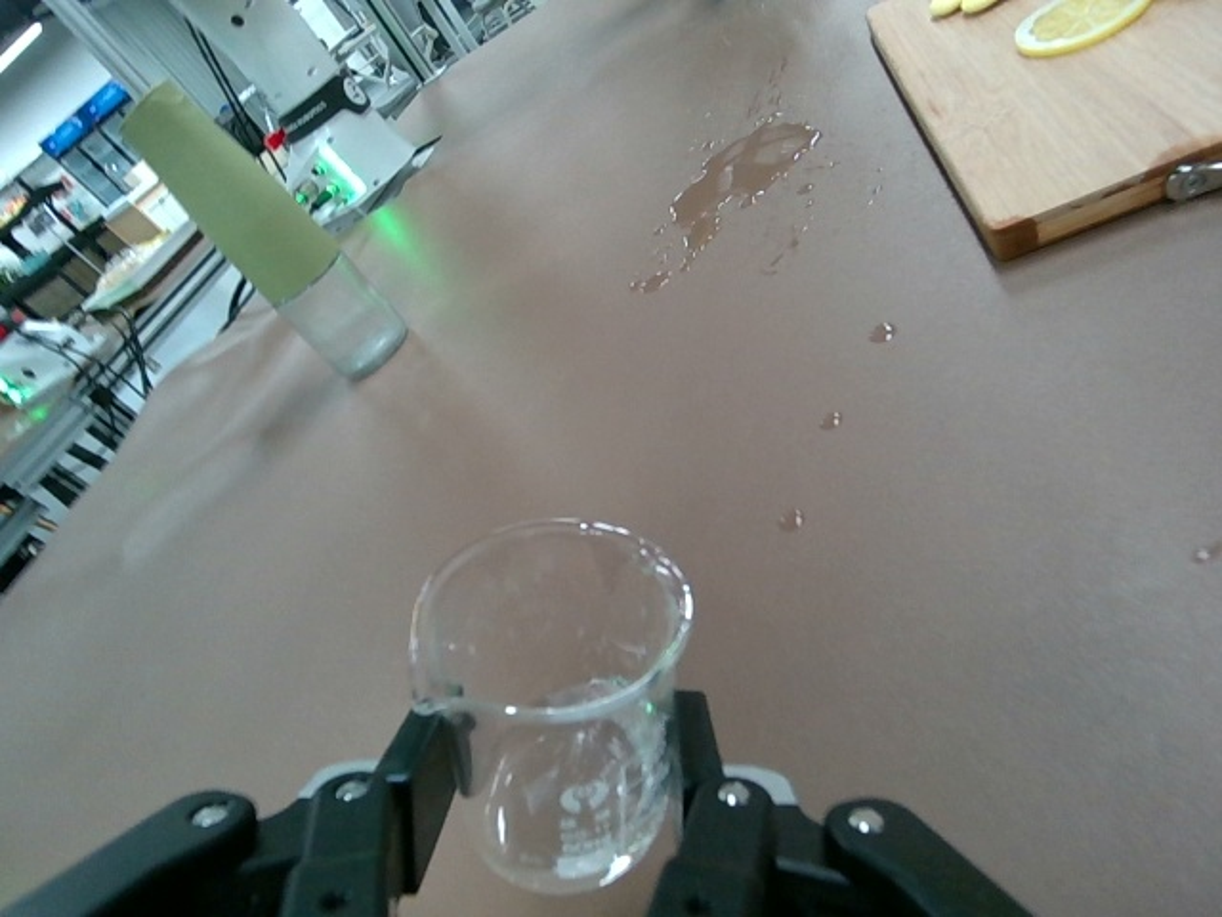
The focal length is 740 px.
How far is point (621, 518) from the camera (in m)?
0.328
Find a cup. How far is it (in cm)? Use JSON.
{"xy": [548, 631], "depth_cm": 17.4}
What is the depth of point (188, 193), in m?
0.519
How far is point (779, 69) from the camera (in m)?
0.585
